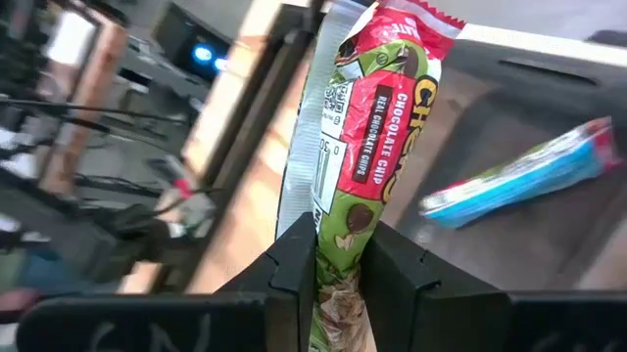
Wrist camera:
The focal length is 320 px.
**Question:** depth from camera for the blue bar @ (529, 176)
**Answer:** 210 mm.

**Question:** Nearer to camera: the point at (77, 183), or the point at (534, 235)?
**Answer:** The point at (534, 235).

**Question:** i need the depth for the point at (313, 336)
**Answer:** 97 mm.

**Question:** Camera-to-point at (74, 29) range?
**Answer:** 1258 mm.

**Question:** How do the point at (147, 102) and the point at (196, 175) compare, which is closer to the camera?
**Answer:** The point at (196, 175).

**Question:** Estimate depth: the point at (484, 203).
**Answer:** 227 mm.

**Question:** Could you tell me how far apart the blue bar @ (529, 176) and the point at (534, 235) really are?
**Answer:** 48 mm.

